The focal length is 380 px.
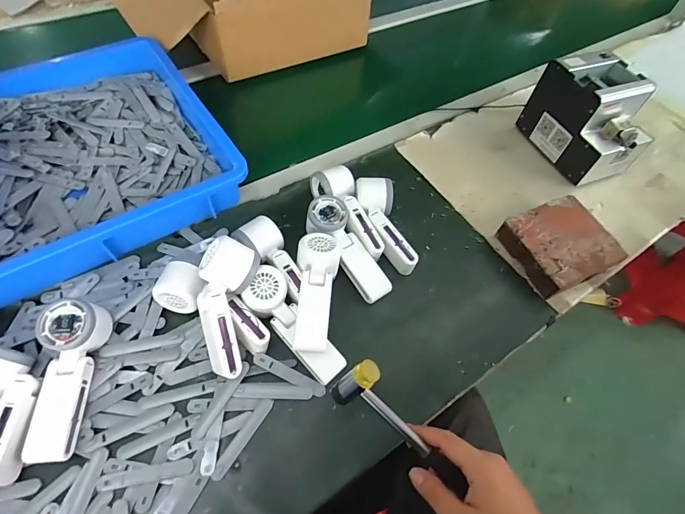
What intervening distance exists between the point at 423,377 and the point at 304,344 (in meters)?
0.162

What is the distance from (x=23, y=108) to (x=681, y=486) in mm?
1704

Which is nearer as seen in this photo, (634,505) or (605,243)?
(605,243)

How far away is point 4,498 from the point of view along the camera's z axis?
38.3 centimetres

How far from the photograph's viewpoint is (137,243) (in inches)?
20.42

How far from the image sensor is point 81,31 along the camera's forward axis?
0.865m

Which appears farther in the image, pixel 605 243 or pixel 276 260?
pixel 605 243

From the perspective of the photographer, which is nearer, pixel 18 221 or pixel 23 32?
pixel 18 221

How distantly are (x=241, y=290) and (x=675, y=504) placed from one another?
132.2cm

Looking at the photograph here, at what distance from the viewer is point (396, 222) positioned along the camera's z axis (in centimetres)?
61.0

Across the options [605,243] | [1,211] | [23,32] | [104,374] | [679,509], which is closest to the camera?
[104,374]

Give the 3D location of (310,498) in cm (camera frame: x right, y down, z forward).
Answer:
(-3.4, 25.8, 40.4)

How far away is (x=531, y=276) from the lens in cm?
56.2

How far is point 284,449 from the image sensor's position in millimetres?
428

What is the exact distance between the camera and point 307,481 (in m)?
0.411

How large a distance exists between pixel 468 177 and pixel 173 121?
510mm

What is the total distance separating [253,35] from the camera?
28.35 inches

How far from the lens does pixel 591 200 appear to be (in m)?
0.671

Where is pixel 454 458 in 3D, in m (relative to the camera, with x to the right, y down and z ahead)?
(0.108, 0.195, 0.365)

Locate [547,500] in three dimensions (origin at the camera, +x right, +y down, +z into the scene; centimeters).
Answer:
(64.5, 76.9, 119.1)

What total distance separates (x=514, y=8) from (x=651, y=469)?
70.86 inches

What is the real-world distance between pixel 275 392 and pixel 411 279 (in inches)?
9.65

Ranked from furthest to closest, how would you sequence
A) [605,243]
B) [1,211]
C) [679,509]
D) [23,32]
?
[679,509] → [23,32] → [605,243] → [1,211]
